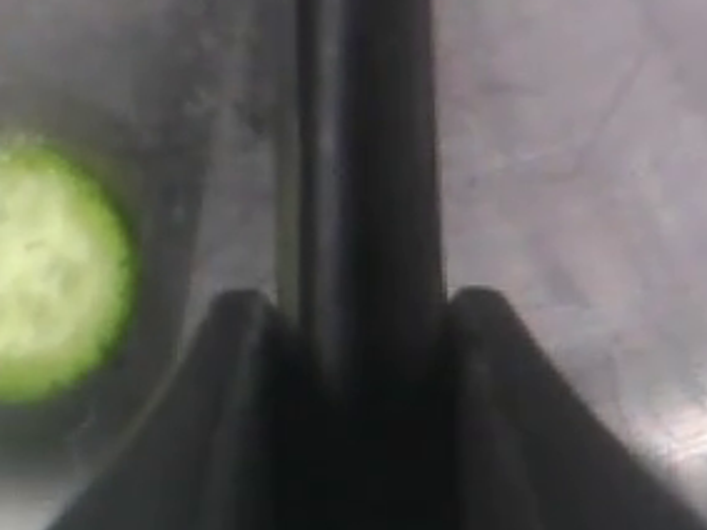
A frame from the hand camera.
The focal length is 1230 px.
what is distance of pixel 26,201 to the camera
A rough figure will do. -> 0.13 m.
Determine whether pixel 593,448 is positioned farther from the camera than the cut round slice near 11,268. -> No.
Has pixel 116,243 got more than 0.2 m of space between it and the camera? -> No.
